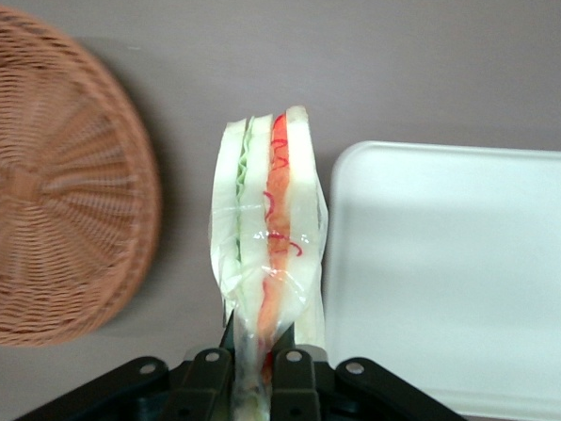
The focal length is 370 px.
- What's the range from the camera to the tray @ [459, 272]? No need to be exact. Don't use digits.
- Thirteen inches.
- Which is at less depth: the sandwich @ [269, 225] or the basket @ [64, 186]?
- The sandwich.
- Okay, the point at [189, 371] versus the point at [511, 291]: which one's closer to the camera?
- The point at [189, 371].
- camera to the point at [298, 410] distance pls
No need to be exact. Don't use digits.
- Three inches.
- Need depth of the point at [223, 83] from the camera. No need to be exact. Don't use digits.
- Thirteen inches.
